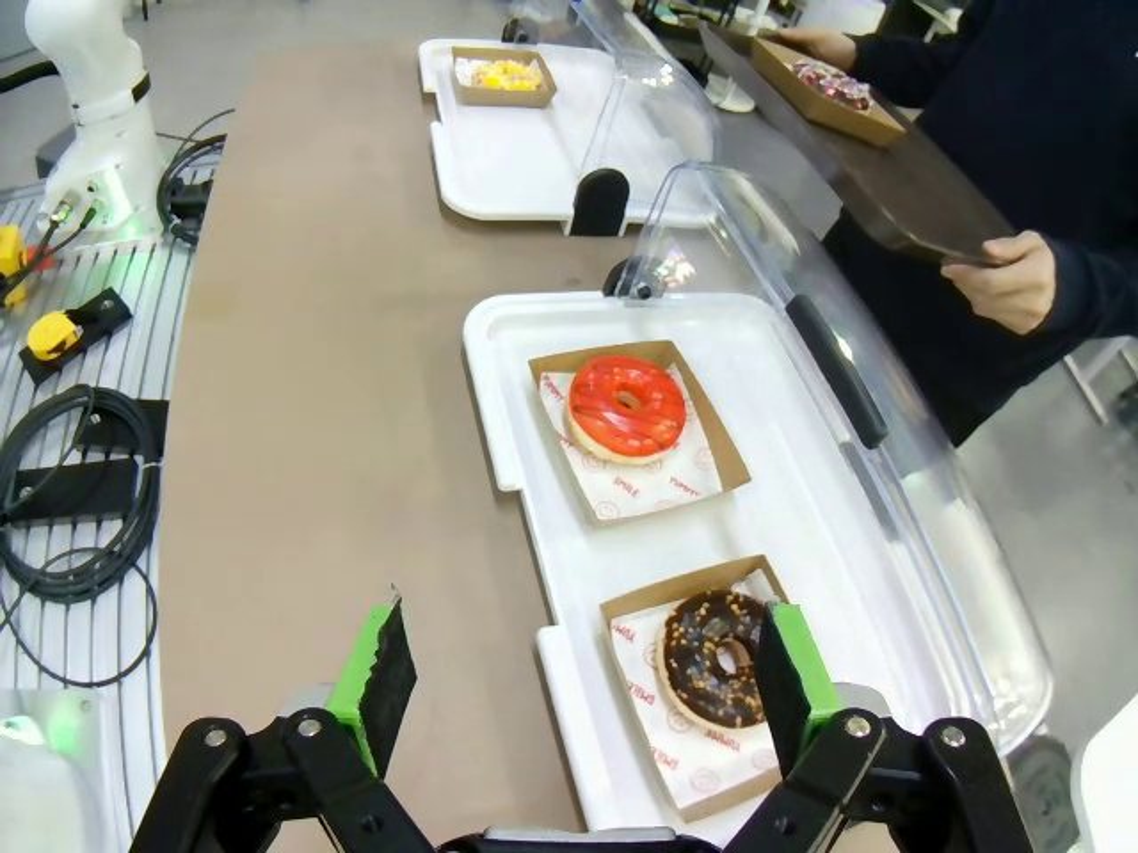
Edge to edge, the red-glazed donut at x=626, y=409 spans 3.5 in.
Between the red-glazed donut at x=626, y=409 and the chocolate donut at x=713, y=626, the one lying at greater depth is the red-glazed donut.
